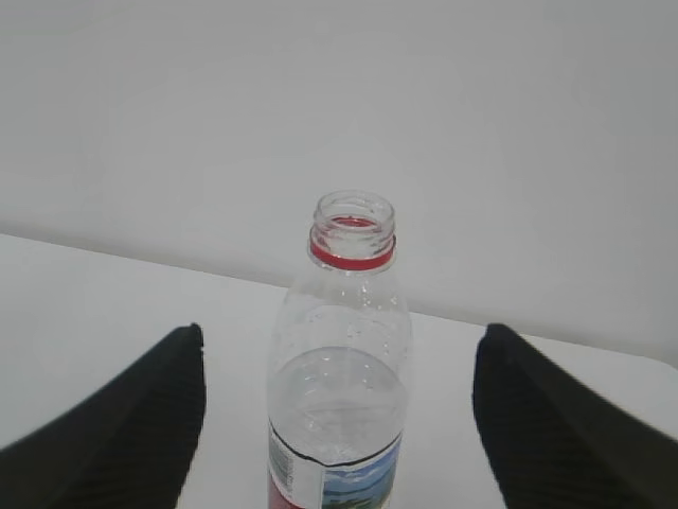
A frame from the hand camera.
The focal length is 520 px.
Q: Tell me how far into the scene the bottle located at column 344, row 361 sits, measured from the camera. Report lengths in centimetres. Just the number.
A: 20
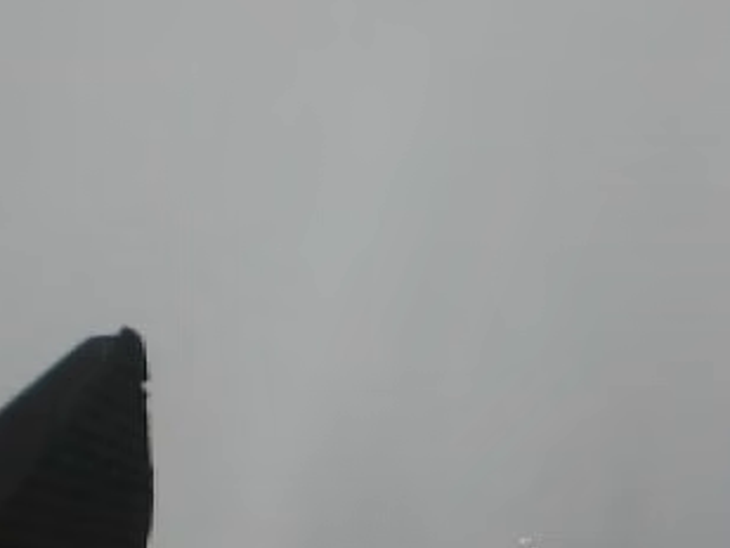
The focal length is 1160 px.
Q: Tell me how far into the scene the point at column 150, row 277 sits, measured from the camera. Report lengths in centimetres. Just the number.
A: 39
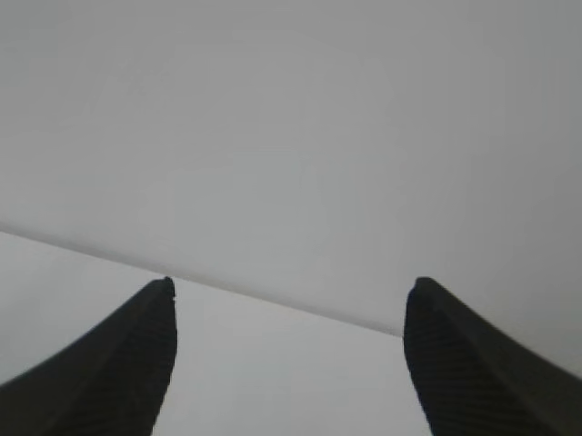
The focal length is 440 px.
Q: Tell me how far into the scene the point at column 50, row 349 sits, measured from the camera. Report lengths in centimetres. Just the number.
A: 51
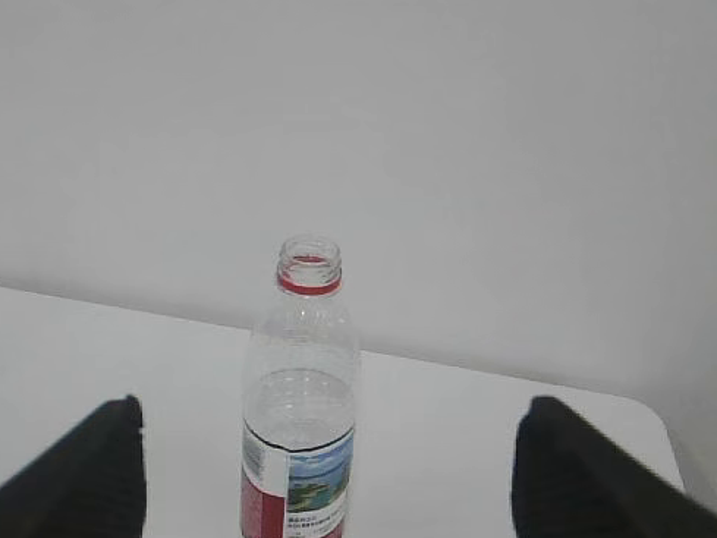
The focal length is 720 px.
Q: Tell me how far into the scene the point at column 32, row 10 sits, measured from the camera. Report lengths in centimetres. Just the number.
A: 55
